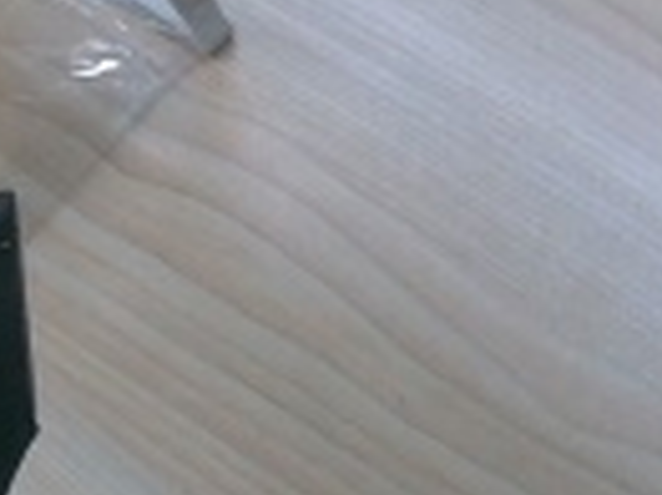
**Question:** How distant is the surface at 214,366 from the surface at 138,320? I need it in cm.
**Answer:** 2.3 centimetres

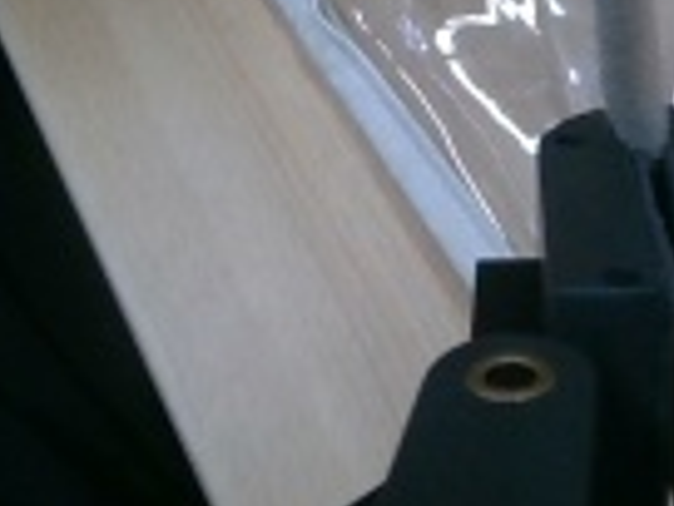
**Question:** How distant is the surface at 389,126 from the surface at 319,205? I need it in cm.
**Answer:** 2.1 centimetres

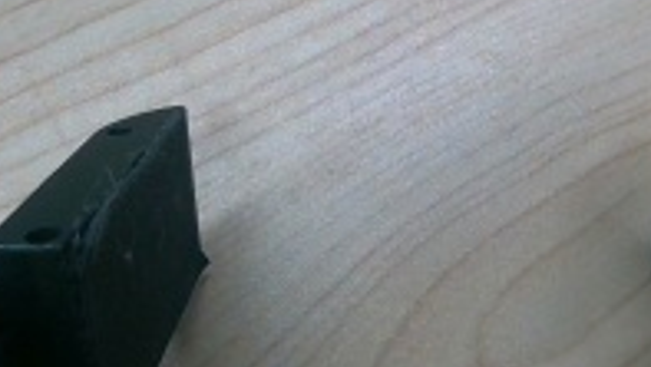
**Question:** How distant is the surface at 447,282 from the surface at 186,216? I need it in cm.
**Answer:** 3.8 centimetres

